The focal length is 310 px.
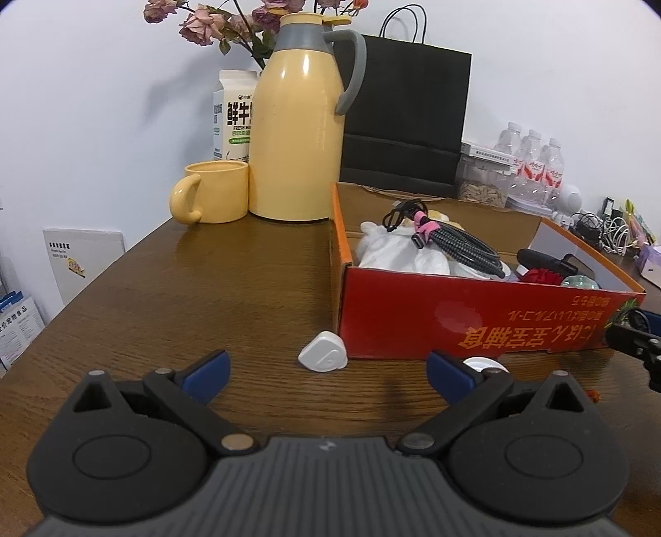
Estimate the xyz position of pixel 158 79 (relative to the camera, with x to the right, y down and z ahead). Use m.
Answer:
(-0.403, -0.465, 0.541)

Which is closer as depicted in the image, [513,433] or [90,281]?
[513,433]

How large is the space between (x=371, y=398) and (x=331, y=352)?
0.123 feet

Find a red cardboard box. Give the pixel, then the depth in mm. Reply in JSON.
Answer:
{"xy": [474, 318], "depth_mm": 186}

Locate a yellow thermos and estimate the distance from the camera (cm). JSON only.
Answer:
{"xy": [299, 123], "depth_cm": 36.9}

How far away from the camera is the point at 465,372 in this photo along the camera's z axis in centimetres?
10.3

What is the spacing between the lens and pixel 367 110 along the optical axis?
1.606ft

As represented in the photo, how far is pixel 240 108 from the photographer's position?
1.417ft

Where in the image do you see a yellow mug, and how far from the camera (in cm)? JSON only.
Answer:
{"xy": [212, 191], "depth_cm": 38.5}

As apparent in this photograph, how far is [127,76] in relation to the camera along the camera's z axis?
1.729ft

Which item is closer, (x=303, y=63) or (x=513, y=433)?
(x=513, y=433)

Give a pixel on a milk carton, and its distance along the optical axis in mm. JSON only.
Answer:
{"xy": [231, 120], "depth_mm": 436}

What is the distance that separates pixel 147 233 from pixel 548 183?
3.343ft

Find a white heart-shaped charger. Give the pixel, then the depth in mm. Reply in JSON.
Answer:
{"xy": [323, 356], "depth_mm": 185}

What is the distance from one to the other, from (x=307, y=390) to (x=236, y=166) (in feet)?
1.237

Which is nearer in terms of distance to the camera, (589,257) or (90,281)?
(589,257)

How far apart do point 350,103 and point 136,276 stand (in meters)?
0.336

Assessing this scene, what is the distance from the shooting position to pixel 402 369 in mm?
199

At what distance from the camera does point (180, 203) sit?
34.7 cm

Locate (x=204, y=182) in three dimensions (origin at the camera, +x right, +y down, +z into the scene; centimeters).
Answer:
(-16.6, -12.5, 37.5)

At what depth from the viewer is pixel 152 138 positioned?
2.005 ft

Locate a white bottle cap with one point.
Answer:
(481, 365)

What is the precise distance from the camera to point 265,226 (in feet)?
1.348
